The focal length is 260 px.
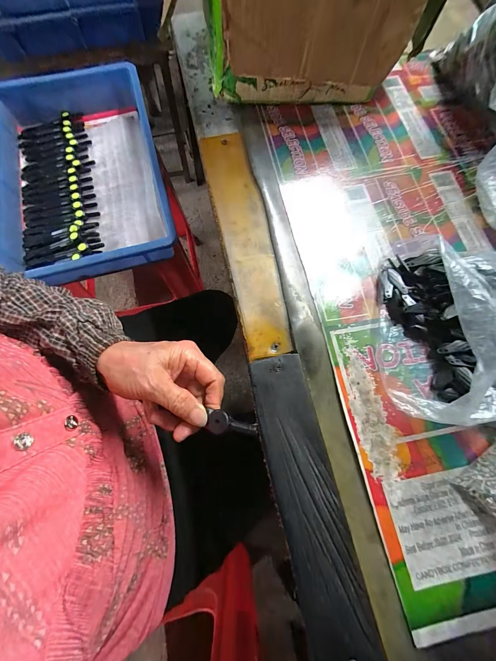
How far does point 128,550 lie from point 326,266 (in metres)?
0.346

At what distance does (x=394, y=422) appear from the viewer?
0.252 meters

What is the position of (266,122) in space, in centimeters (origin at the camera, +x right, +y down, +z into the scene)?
(2.5, -28.7, 32.6)

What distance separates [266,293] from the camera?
10.41 inches

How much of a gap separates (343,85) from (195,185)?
902 millimetres

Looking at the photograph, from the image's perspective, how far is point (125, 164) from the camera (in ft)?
1.635

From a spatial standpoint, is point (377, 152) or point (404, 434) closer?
point (404, 434)

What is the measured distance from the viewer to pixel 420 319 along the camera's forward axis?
0.264 meters

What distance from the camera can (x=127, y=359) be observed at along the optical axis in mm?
223

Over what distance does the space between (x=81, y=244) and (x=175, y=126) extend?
97.9 centimetres

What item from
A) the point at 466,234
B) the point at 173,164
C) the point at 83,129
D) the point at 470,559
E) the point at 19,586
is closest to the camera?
the point at 19,586

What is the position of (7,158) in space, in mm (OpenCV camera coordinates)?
(-480, -347, 450)

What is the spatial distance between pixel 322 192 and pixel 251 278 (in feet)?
0.464

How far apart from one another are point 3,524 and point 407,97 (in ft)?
2.009

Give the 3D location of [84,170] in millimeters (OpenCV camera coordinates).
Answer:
(-340, -338, 482)

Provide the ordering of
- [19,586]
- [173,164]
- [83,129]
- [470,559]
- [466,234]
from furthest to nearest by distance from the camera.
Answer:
[173,164], [83,129], [466,234], [470,559], [19,586]

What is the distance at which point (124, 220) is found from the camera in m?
0.453

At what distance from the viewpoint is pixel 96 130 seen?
0.518 metres

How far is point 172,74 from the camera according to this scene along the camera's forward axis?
73.9 cm

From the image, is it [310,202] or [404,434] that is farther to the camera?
[310,202]

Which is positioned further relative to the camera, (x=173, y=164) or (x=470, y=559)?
(x=173, y=164)

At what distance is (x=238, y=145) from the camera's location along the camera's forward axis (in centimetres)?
31.5

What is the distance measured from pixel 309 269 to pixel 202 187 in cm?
100.7
